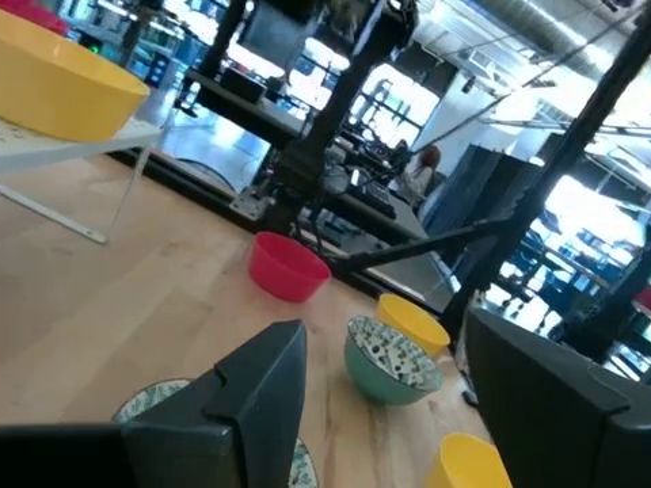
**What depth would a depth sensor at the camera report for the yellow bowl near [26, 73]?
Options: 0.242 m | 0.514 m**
0.242 m

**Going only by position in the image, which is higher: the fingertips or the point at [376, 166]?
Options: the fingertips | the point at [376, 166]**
the point at [376, 166]

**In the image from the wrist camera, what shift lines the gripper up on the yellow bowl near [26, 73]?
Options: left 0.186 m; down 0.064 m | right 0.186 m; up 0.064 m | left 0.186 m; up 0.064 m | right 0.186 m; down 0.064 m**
left 0.186 m; up 0.064 m

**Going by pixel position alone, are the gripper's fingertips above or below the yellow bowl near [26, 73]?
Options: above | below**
below

